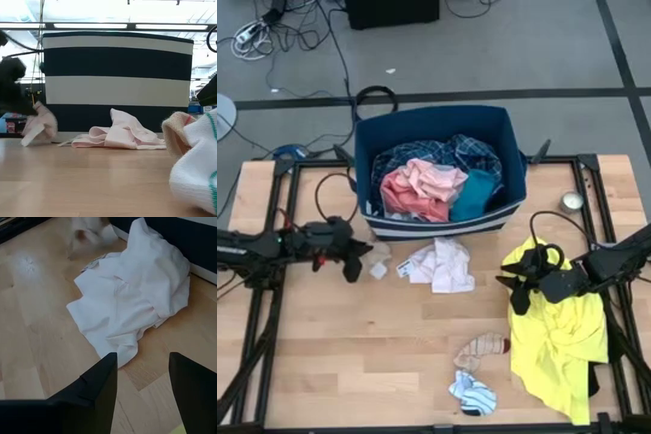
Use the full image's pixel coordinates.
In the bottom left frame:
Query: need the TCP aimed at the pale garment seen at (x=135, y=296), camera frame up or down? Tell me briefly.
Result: Needs to go up.
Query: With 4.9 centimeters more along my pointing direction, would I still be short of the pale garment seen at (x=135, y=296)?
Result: yes
